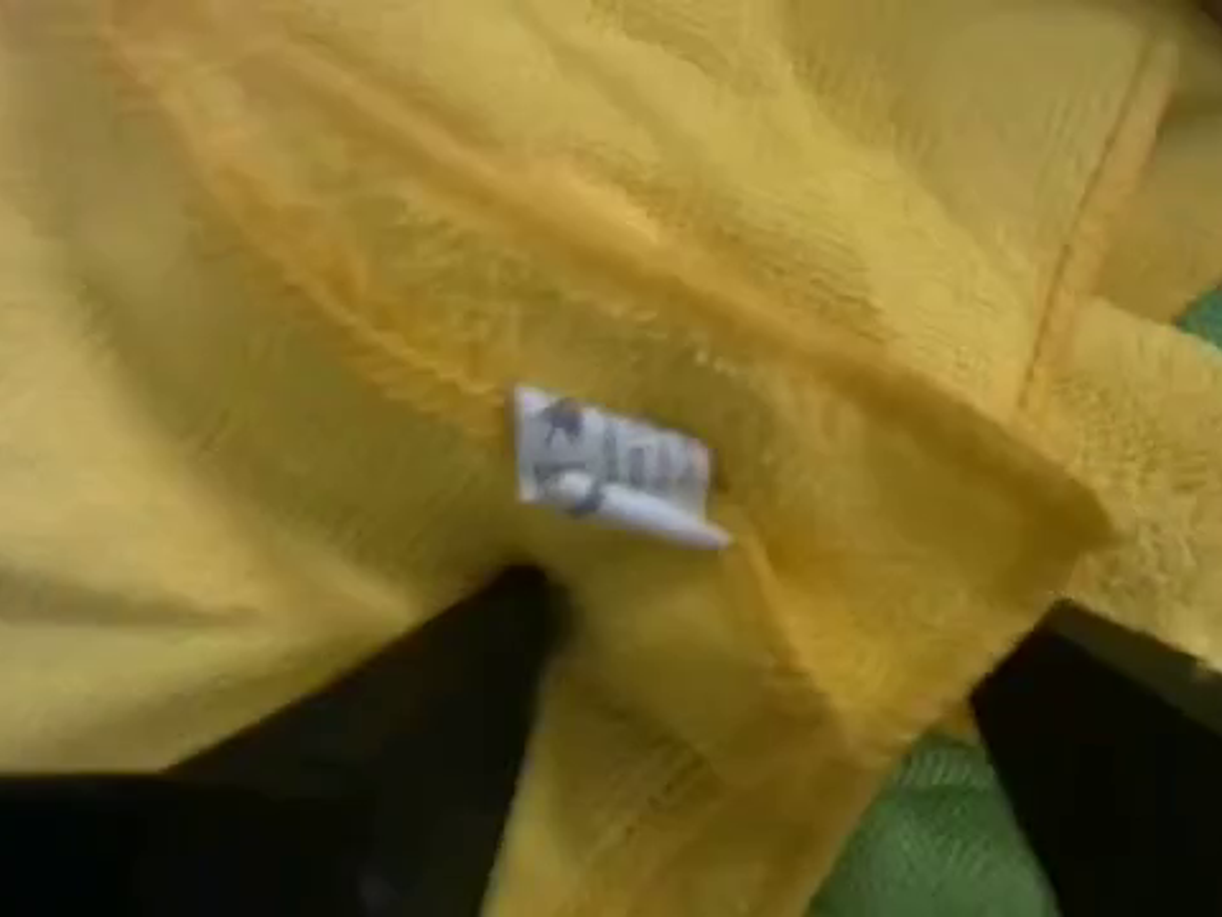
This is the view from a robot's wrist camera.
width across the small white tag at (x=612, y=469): 12 millimetres.
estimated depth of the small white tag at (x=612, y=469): 92 millimetres.
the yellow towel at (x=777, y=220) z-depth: 100 millimetres.
